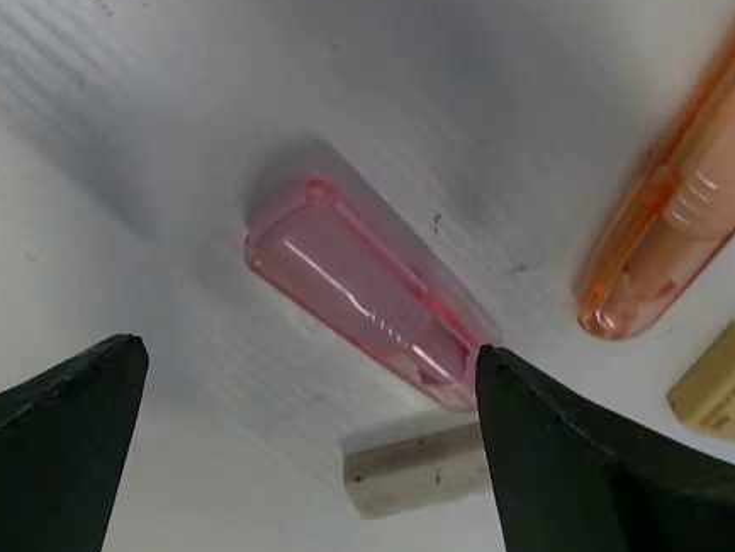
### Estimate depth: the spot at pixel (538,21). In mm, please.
around 136 mm

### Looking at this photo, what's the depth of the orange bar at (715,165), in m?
around 0.144 m

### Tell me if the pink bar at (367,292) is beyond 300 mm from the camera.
no

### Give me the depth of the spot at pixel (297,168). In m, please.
around 0.151 m

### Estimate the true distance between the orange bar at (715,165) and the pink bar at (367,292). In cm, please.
around 8.0 cm

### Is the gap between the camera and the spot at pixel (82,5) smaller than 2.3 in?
no

